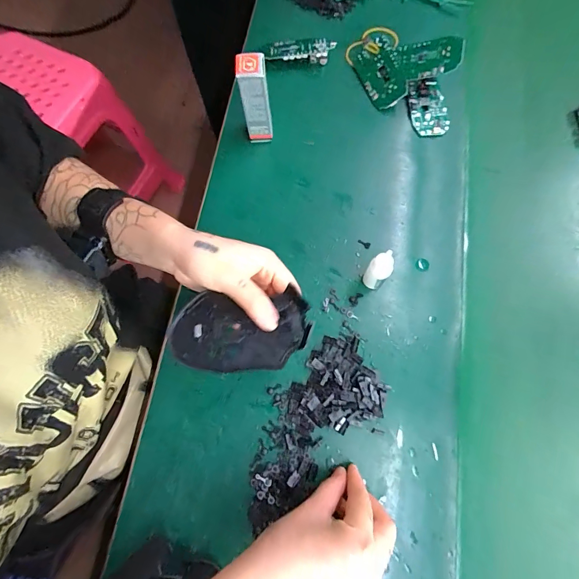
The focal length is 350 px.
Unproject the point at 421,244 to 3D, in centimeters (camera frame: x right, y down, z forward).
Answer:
(14.5, -4.9, 38.6)

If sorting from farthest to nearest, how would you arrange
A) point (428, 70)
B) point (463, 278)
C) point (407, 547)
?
point (428, 70) → point (463, 278) → point (407, 547)

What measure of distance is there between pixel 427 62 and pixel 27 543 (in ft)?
2.276

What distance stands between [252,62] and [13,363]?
32.7cm

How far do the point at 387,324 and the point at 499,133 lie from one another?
35.6 cm

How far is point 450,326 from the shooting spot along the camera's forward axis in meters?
0.364

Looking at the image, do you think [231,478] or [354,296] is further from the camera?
[354,296]

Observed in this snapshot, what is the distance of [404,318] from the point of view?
365 millimetres

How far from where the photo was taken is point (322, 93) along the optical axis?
456mm

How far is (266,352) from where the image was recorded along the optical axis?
0.281 metres

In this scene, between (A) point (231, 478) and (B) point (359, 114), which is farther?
(B) point (359, 114)

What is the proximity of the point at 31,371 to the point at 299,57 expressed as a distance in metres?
0.456

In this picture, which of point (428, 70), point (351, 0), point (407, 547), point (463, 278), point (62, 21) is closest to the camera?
point (407, 547)

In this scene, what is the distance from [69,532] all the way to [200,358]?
0.274 meters

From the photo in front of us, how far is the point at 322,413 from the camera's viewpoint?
330 millimetres

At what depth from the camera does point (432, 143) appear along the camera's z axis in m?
0.426

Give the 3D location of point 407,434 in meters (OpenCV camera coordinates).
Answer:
(0.112, 0.138, 0.331)

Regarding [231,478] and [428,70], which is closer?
[231,478]

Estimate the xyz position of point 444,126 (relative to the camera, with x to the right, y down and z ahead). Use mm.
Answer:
(191, -201, 430)

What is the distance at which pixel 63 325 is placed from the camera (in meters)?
0.239

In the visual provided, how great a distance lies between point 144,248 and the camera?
1.066 feet

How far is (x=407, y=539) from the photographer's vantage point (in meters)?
0.307

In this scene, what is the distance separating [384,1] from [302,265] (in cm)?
42.0
